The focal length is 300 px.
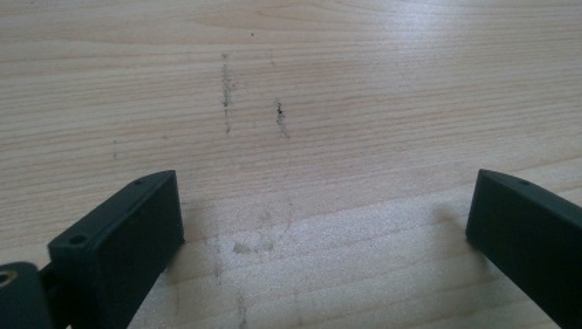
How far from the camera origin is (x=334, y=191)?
0.105m

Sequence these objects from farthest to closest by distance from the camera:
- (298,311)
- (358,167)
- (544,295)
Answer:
1. (358,167)
2. (298,311)
3. (544,295)

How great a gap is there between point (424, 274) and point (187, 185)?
8.4 cm

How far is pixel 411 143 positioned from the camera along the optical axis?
11.3 centimetres

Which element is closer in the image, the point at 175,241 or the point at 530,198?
the point at 530,198

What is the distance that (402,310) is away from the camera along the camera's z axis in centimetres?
8.8

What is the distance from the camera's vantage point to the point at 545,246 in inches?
2.55

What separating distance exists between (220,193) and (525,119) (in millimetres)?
121

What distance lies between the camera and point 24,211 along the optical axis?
0.103 metres

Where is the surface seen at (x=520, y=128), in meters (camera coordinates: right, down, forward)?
(0.089, -0.014, 0.115)

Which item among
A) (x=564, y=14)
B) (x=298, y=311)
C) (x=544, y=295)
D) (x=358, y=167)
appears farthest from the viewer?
(x=564, y=14)

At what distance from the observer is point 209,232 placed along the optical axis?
9.9cm

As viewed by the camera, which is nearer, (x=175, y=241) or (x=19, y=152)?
(x=175, y=241)

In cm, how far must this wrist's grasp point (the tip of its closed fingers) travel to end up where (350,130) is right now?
2.5

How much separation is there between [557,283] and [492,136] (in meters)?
0.065

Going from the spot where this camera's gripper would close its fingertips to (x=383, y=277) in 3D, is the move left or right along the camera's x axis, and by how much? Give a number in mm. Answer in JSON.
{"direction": "right", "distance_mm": 19}

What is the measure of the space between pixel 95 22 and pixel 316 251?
15.0 centimetres

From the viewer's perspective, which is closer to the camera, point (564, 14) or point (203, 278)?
point (203, 278)

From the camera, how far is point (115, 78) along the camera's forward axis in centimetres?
12.9

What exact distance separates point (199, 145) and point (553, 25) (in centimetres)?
17.1

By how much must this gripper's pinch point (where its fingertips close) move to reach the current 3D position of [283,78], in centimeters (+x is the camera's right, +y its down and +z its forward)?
(-1.3, -4.4, 1.4)

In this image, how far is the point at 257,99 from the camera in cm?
12.3

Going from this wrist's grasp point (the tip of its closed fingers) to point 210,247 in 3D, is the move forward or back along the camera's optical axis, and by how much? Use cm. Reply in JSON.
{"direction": "back", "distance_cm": 1.7}

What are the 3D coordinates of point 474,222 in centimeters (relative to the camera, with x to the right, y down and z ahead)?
(5.2, 1.6, 8.3)

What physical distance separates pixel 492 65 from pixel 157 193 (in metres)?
0.143

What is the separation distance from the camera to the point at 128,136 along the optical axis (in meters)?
0.116

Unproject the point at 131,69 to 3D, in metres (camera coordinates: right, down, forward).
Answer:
(-0.071, -0.042, 0.131)
